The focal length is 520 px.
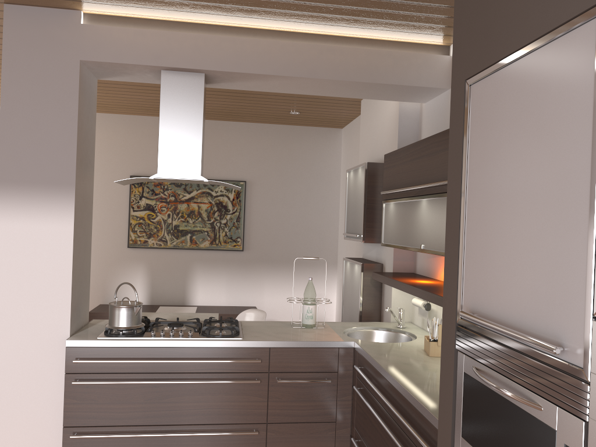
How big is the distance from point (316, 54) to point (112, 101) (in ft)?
9.26

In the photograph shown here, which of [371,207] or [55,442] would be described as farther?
[371,207]

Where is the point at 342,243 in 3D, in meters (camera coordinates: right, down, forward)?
(0.50, 0.23, 5.84)

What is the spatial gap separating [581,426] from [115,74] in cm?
296

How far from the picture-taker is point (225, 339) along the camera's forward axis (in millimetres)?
2919

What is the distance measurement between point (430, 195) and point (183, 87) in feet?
5.03

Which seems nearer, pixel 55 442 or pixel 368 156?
pixel 55 442

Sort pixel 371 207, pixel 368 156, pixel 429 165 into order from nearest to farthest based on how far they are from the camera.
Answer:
pixel 429 165 < pixel 371 207 < pixel 368 156

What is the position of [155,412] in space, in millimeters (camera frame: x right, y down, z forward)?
(-785, 1040, 2834)

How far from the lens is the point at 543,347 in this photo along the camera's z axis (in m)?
1.14

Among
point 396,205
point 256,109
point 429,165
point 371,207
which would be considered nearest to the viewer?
point 429,165

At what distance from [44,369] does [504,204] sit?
2.57 meters

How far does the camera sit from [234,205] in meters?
5.87

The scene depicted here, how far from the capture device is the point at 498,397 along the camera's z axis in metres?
1.36

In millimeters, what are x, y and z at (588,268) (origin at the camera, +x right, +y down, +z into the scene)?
(589, 92, 1047)

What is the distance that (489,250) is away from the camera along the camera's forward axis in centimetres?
145

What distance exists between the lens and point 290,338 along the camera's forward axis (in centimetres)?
301

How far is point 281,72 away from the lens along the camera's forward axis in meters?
3.00

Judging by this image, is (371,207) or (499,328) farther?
(371,207)

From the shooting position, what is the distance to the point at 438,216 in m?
2.50

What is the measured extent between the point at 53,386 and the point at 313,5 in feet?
8.11

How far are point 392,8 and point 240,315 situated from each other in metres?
2.72

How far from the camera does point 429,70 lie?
3124 millimetres
